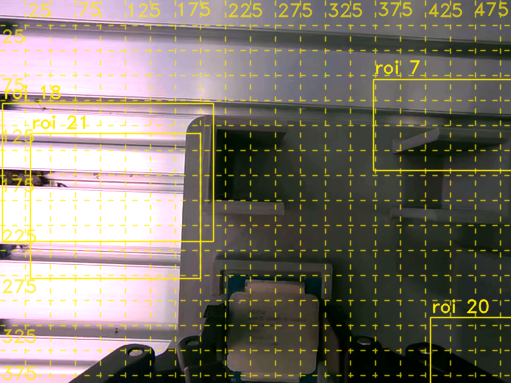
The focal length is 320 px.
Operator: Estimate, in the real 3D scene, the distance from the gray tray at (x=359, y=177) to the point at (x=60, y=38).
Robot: 0.173 m.
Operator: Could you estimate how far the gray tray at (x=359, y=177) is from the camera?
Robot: 0.163 m.
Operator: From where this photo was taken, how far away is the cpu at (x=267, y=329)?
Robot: 0.144 m.
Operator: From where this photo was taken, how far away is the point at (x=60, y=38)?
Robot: 0.165 m.
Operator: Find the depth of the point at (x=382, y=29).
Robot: 0.169 m.
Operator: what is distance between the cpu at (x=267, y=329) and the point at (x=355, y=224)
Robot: 0.068 m.
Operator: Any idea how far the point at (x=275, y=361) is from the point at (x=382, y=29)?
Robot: 0.179 m.
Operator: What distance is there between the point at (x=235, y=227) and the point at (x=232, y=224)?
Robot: 0.002 m.
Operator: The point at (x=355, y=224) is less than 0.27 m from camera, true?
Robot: Yes.
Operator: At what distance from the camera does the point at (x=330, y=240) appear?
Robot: 0.163 m.
